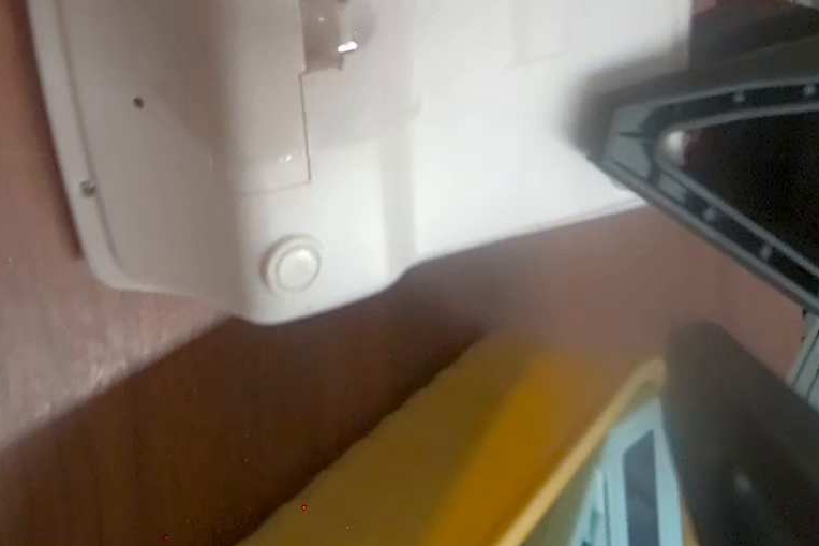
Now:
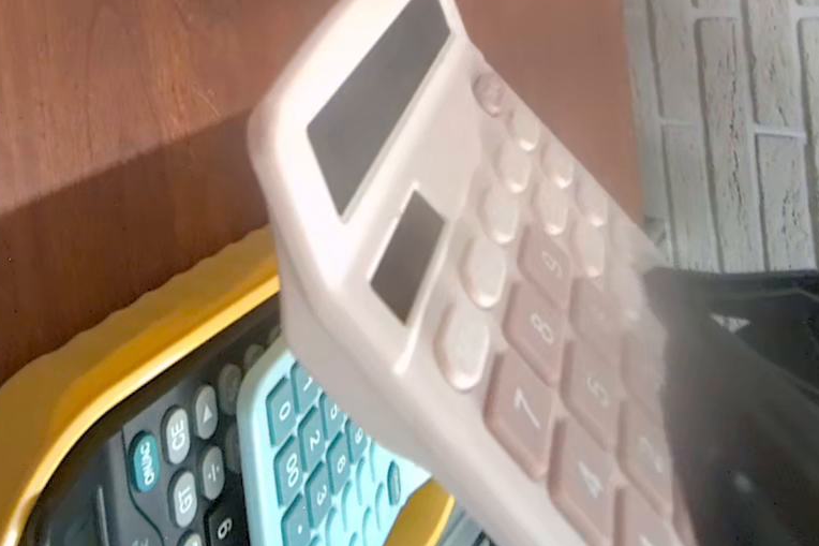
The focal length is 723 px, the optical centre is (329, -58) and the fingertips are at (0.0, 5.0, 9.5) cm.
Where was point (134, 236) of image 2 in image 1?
[269, 408]
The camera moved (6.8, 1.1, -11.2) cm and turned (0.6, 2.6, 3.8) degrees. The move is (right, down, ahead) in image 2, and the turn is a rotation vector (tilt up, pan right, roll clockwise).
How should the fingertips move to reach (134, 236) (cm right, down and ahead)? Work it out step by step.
Same point in image 1: (269, 408)
Lens distortion: small
Without the rotation = (269, 408) rotated by (-0.6, -2.6, -3.8) degrees = (267, 425)
Disparity in y = 425 - 236 = 189 px
Pixels from centre = 425 - (-58) = 483 px
Depth = (focal length * move down - pixels from centre * move ahead) / disparity = (723 * 1.1 - 483 * (-11.2)) / 189 = (795.3 - (-5409.6)) / 189 = 6204.9 / 189 = 32.8 cm
Right of the camera ≈ -8.8 cm
Down from the camera ≈ 12.5 cm
From the fingertips = (right, down, depth) - fingertips = (-8.8, 12.5, 32.8) - (0.0, 5.0, 9.5) = (-8.8, 7.5, 23.3) cm
If I closed now, would that point be between the fingertips? no
